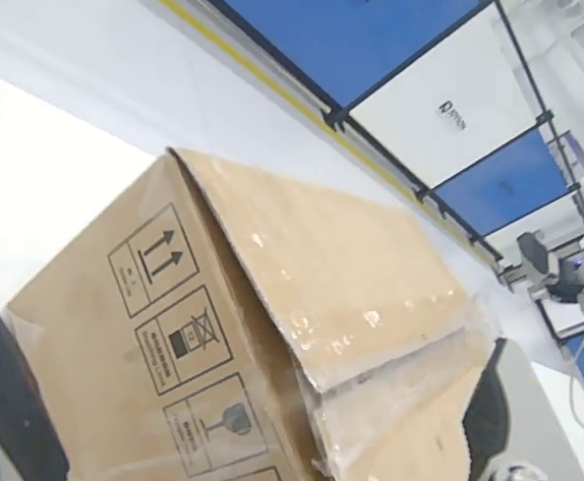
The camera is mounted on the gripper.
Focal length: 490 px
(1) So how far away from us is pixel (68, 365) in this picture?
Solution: 9.1 inches
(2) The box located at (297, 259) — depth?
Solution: 9.2 inches
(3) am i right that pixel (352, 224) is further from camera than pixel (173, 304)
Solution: yes
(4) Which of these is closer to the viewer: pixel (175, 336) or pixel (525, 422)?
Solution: pixel (525, 422)
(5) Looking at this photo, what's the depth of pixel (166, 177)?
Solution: 8.1 inches
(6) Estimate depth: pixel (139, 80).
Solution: 70.1 inches
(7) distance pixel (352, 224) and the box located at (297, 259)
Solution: 3.8 inches
